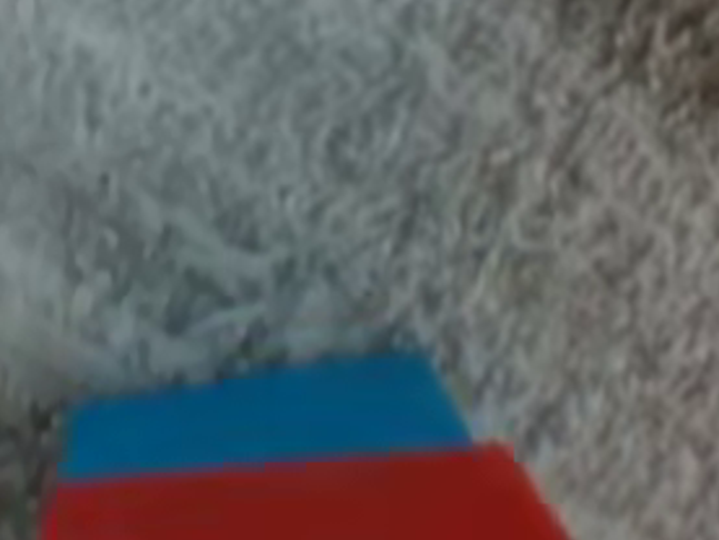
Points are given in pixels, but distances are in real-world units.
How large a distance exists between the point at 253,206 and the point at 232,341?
0.015m

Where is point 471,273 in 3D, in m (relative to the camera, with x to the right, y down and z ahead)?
(0.011, 0.000, 0.163)

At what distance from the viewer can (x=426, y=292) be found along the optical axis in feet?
0.535

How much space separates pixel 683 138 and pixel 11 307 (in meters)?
0.070

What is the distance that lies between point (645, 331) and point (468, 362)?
0.061 ft

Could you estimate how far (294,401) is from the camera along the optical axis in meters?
0.144

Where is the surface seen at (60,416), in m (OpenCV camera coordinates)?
(-0.031, 0.015, 0.161)

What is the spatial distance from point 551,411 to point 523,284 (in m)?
0.015

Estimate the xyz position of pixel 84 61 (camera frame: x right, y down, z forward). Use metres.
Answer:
(-0.026, -0.020, 0.150)

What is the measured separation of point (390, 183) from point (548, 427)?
1.27 inches

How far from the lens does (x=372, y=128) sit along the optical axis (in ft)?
0.514

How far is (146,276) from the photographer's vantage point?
158 mm

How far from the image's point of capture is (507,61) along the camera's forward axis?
6.16 inches

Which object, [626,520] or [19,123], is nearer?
[19,123]

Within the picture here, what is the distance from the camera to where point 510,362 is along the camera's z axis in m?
0.166

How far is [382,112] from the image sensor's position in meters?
0.156

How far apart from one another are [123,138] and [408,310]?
34 mm

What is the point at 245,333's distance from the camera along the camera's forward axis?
0.162 meters

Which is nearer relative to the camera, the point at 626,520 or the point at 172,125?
the point at 172,125

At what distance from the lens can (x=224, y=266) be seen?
159 millimetres
